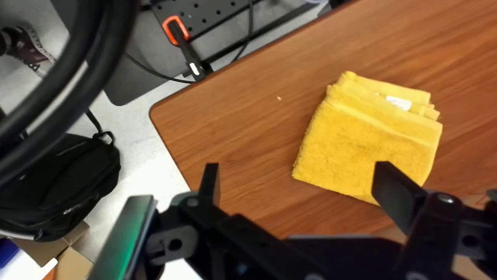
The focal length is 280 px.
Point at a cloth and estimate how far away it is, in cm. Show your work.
Position in the image: (365, 131)
Edges: (311, 120), (433, 158)
Size in the image = √((433 − 311)² + (158 − 120)²) = 128 px
Actual size ≈ 18.0 cm
Distance = focal length × actual size ÷ size in the image = 280 × 18.0 ÷ 128 = 39.4 cm
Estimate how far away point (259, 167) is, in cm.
46.3
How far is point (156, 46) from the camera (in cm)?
46.3
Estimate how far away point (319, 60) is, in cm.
42.5
